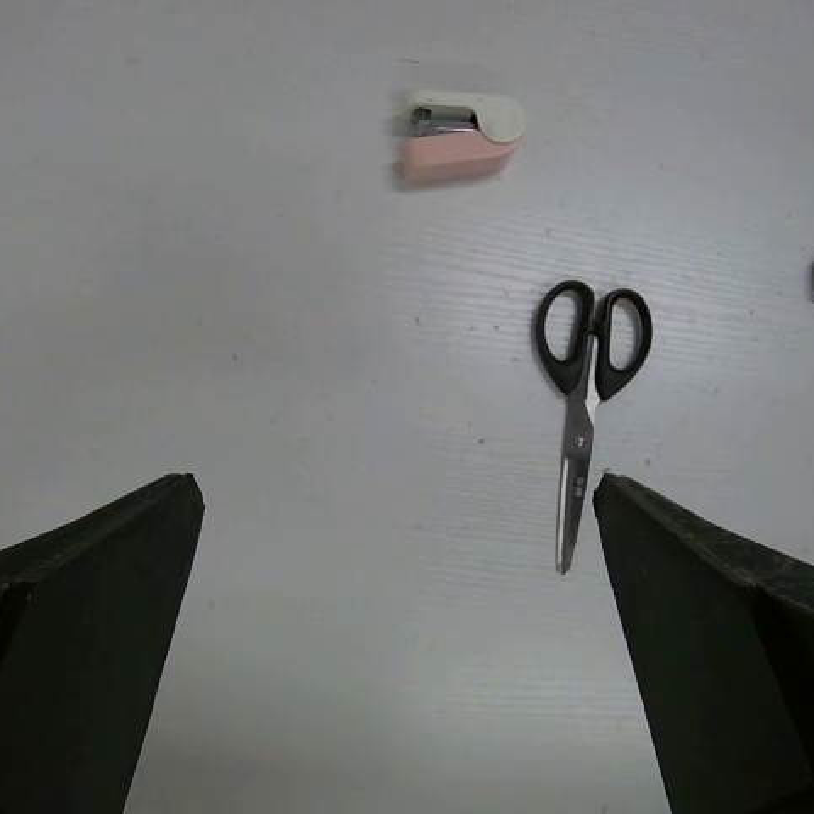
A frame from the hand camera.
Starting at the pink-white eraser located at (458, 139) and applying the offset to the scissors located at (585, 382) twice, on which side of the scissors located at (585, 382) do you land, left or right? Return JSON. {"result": "right"}
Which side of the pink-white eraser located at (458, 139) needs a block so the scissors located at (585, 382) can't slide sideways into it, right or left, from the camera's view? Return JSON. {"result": "right"}
